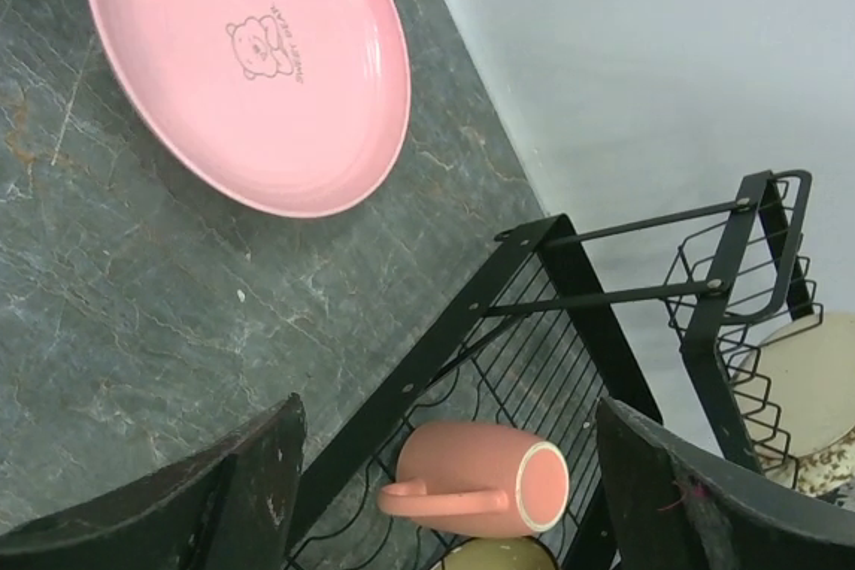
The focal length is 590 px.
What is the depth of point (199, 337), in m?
0.36
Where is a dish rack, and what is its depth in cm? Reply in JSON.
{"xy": [527, 345], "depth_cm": 59.2}
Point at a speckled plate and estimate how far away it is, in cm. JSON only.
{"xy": [839, 373], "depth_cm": 39.2}
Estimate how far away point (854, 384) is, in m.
0.38
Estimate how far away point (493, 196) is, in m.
0.58
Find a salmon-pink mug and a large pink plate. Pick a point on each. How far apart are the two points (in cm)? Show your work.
Salmon-pink mug: pixel (470, 478), depth ≈ 38.0 cm
Large pink plate: pixel (269, 76), depth ≈ 33.2 cm
Difference in the image plane ≈ 26.8 cm
Depth difference = 38.0 − 33.2 = 4.8 cm
Distance = √(difference in the image plane² + depth difference²) = √(26.8² + 4.8²) = 27.2 cm
